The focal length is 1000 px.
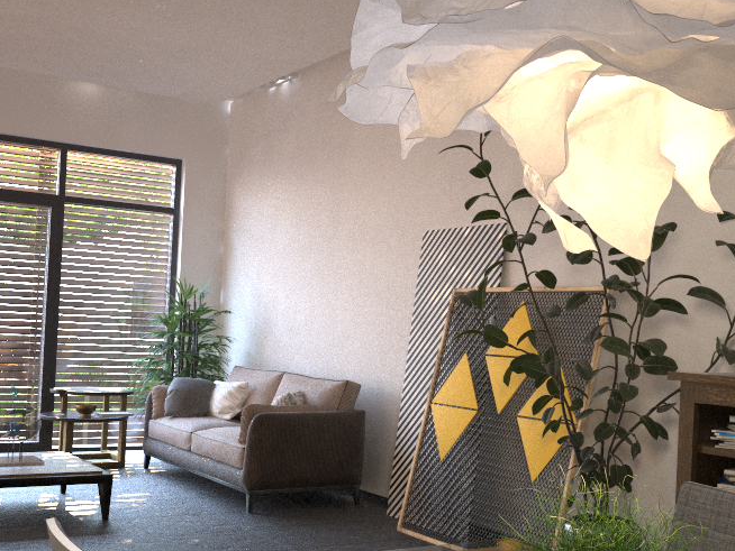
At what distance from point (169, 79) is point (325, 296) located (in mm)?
2456

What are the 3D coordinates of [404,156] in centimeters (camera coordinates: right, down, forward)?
(7, -24, 199)

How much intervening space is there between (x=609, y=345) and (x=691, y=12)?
3105 mm

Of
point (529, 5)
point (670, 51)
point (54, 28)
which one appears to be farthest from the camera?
point (54, 28)

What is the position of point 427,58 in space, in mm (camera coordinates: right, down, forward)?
(114, -405, 1880)

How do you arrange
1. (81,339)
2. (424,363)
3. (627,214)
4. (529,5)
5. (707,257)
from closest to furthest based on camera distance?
1. (529,5)
2. (627,214)
3. (707,257)
4. (424,363)
5. (81,339)

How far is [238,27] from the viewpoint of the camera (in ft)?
24.1

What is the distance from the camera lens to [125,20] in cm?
737

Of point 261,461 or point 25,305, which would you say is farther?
point 25,305

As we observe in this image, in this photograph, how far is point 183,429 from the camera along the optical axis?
26.2 feet

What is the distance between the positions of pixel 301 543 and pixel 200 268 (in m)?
4.78

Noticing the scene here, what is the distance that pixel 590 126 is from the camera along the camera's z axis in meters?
1.66

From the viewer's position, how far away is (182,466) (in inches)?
312

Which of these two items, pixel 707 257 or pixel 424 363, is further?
pixel 424 363

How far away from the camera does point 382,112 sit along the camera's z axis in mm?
2021

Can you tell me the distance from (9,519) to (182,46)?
3.75 metres

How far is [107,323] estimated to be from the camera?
9.92m

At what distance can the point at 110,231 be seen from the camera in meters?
9.95

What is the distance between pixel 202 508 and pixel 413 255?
231 cm

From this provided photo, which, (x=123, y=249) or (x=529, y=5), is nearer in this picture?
(x=529, y=5)

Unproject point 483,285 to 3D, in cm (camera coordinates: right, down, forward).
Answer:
(64, 6, 541)

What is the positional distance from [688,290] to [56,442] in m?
6.71

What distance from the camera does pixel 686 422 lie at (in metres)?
4.39
